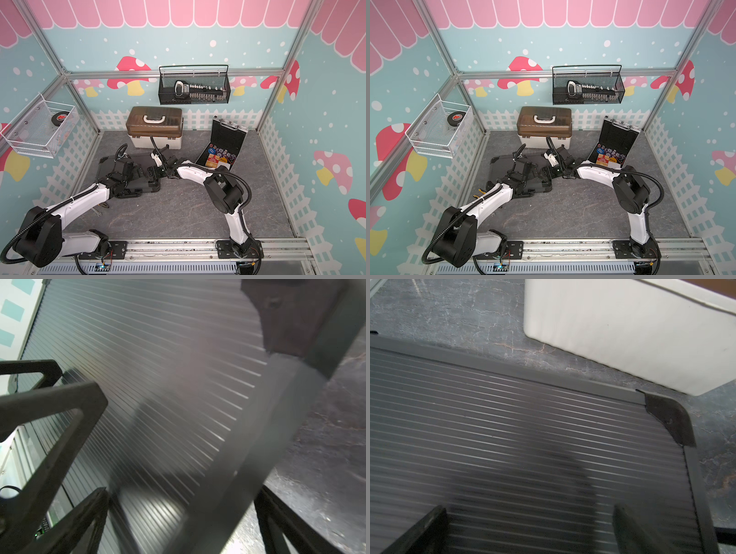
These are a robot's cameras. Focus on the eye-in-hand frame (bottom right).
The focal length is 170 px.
| the brown lid near (729,289) horizontal side vs hand | Right. |
| gripper-frame up/down to the brown lid near (729,289) | Up by 12 centimetres. |
| forward fingertip travel left to the brown lid near (729,289) | 12 centimetres. |
